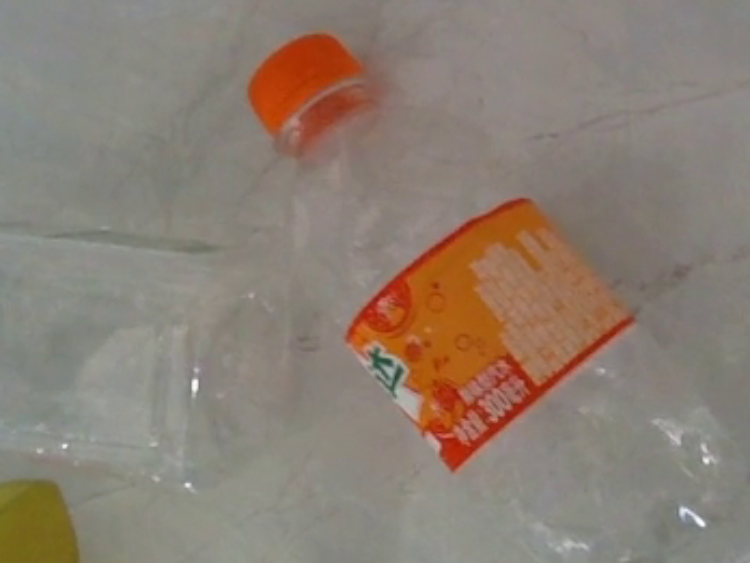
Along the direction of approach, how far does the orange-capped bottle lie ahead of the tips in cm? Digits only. 8.6
